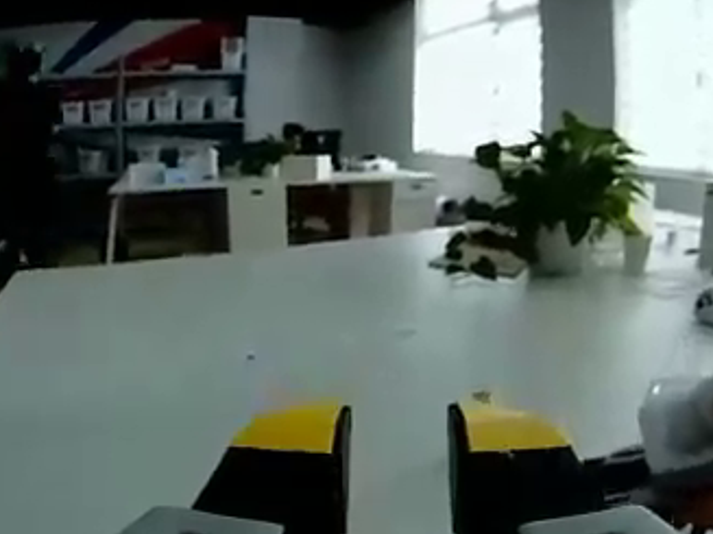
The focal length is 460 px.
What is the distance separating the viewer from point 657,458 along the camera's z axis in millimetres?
222

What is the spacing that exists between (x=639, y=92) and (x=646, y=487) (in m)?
2.651

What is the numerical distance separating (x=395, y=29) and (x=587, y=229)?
421.8 centimetres

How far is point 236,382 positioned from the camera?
54.6 centimetres

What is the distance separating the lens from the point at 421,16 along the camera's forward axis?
3937 millimetres

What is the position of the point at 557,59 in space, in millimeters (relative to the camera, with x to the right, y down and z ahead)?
(1317, -1332, 2587)

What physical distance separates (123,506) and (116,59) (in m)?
4.826

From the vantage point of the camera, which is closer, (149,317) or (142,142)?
(149,317)

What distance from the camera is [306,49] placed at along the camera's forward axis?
184.16 inches

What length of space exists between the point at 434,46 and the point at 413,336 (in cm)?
383.9

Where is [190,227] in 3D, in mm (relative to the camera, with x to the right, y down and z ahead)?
(-1430, -304, 3780)

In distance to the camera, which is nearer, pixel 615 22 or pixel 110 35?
pixel 615 22

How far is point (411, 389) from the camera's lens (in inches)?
21.06

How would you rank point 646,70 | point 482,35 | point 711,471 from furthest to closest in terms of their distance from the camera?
1. point 482,35
2. point 646,70
3. point 711,471

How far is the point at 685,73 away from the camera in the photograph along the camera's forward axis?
1861 mm

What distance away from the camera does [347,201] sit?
3.480m

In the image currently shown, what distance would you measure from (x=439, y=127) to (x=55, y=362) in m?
3.824

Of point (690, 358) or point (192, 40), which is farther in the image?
point (192, 40)

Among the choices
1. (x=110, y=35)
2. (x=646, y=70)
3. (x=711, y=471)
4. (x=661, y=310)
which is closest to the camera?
(x=711, y=471)

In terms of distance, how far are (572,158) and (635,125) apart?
6.225ft

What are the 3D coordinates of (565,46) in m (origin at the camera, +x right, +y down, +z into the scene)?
(1.353, -1.394, 2.500)

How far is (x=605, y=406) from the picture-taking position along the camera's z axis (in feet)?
1.485

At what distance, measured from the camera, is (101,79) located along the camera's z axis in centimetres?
386.7
